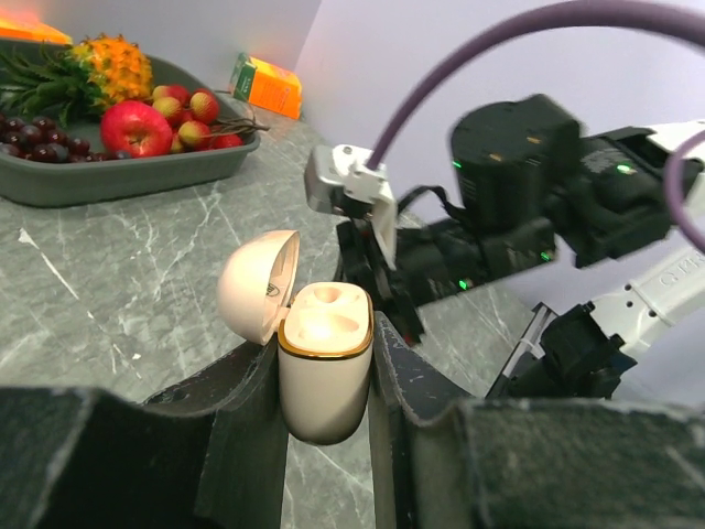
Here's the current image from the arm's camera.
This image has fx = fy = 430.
> Need the farther of the point at (436, 54) and the point at (310, 186) from the camera.
(a) the point at (436, 54) (b) the point at (310, 186)
a
> What distance separates the point at (491, 219) from the camera?
(a) 65.3 centimetres (b) 16.6 centimetres (c) 26.2 centimetres (d) 41.4 centimetres
c
> I'm wondering how far the point at (620, 90) is from the point at (310, 186).
(a) 60.6 centimetres (b) 36.0 centimetres
a
> am i right that the point at (610, 303) is further from camera than the point at (657, 382)
(a) No (b) Yes
a
> How much distance lies between the point at (610, 303) and the point at (491, 219), point to point?
(a) 28.2 centimetres (b) 14.8 centimetres
a
> Which is closer to the camera if you compare the point at (620, 90) and the point at (120, 63)?
(a) the point at (120, 63) (b) the point at (620, 90)
a
> Any idea how far the point at (436, 54) is from the point at (120, 63)?
(a) 51.6 centimetres (b) 14.8 centimetres (c) 27.6 centimetres (d) 96.6 centimetres
a
